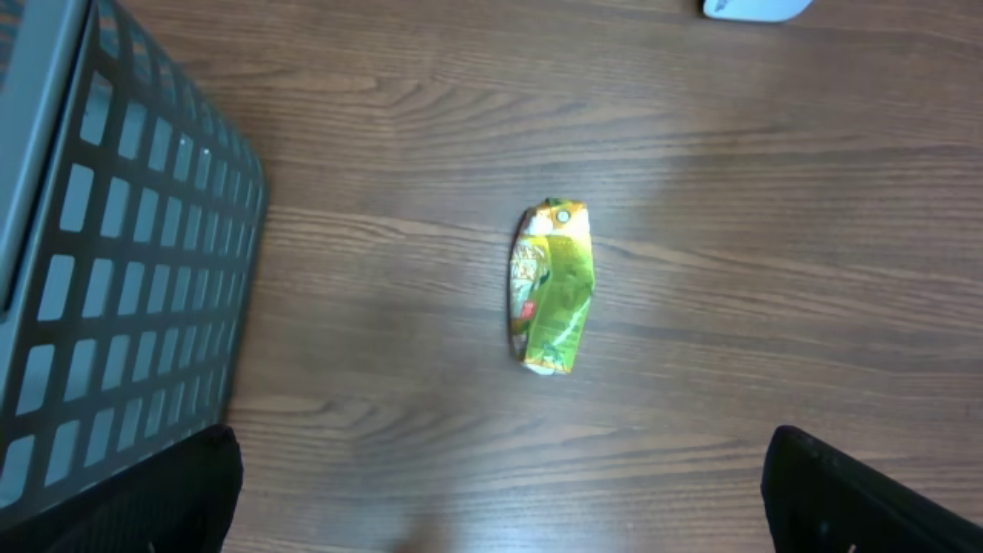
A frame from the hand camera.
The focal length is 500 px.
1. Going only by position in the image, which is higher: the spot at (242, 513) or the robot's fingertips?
The robot's fingertips
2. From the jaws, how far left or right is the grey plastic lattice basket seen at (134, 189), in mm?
Left: 166mm
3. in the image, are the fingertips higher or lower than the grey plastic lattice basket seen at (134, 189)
Lower
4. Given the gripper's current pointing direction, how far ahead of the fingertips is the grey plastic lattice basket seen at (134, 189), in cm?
15.3cm
